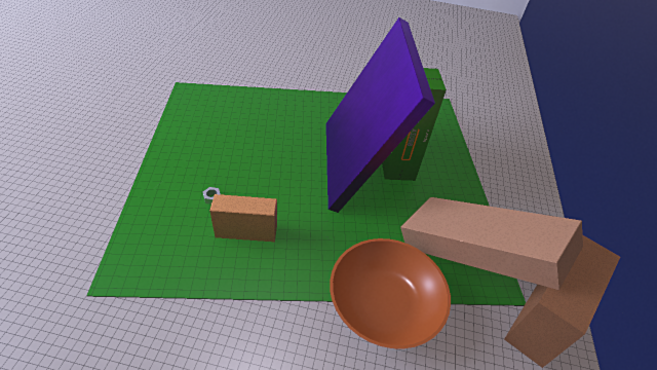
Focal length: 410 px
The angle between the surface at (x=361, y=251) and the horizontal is 55°.
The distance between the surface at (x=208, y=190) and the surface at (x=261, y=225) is 0.100 m.
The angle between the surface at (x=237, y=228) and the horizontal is 90°.
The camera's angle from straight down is 44°.
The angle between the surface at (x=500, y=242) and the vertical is 60°.
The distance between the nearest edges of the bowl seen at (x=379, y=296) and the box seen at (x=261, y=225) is 0.080 m.
